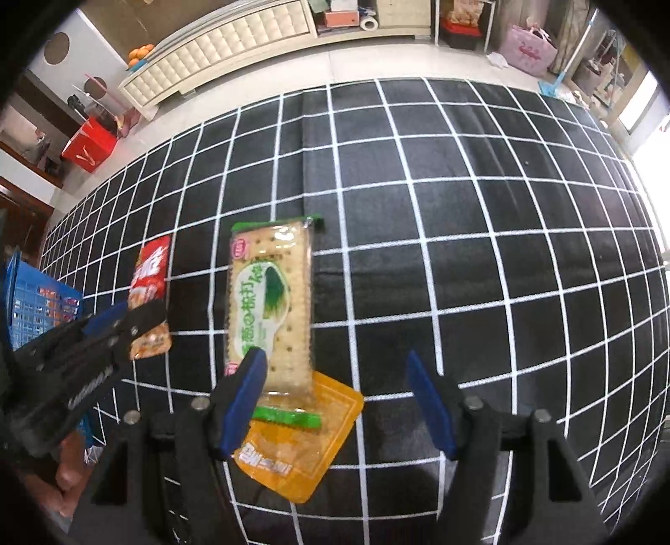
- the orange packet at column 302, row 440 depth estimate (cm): 14
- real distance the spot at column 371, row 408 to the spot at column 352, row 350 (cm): 4
